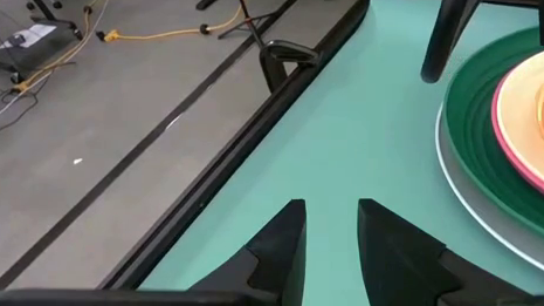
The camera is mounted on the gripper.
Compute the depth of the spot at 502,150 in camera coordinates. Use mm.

273 mm

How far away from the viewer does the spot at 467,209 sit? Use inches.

11.1 in

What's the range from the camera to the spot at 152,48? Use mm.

2493 mm

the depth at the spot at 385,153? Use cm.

33.9 cm

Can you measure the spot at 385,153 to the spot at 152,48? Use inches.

95.3 in

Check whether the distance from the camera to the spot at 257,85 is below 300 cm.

yes

